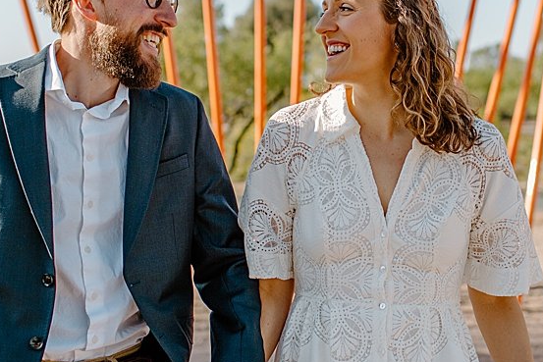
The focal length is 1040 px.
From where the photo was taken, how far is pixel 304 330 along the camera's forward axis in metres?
2.04

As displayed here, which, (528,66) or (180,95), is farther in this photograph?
(528,66)

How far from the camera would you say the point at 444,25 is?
7.34 feet

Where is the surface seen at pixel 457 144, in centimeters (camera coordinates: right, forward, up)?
(37, 206, 7)

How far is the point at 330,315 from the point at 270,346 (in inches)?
8.9

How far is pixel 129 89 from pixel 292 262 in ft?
1.57

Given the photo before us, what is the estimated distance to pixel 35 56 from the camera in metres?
2.13

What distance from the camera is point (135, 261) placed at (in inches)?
78.0

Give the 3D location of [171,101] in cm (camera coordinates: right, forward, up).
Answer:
(-20, 212, 16)

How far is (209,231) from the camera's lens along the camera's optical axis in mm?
2119

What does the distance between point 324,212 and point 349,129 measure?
19 cm

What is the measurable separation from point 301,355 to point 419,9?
75cm

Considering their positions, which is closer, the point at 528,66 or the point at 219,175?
the point at 219,175

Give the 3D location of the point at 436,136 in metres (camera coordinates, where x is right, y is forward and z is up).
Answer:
(0.33, 2.06, 0.09)

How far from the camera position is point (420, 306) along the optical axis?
203cm

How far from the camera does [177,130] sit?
209 centimetres

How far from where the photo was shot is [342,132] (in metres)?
2.10

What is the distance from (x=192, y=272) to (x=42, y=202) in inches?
17.1

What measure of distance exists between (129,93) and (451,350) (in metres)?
0.81

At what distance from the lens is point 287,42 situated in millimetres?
16137

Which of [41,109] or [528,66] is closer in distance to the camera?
[41,109]
